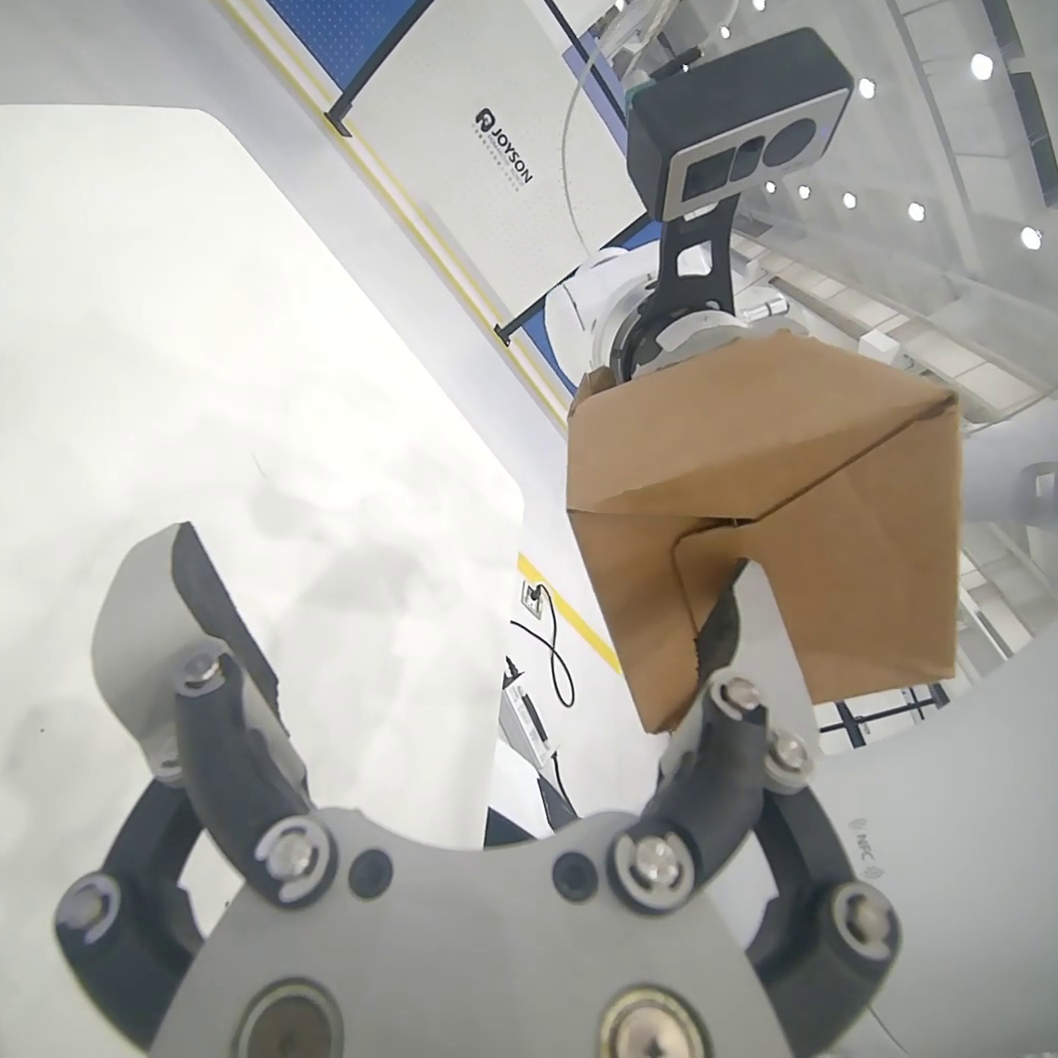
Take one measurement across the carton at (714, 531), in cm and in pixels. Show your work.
Actual span ≈ 8.2 cm
Edge pixels: (582, 555), (960, 489)
Apparent span = √((960 − 582)² + (555 − 489)²) = 384 px
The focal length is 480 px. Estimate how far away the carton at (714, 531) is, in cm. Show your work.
Distance from the camera = focal length × actual span / apparent span = 480 × 8.2 / 384 = 10.2 cm
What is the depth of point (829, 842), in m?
0.069
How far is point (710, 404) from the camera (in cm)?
12.5
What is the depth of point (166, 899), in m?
0.066
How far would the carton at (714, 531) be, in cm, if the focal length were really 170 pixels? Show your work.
Distance from the camera = focal length × actual span / apparent span = 170 × 8.2 / 384 = 3.6 cm
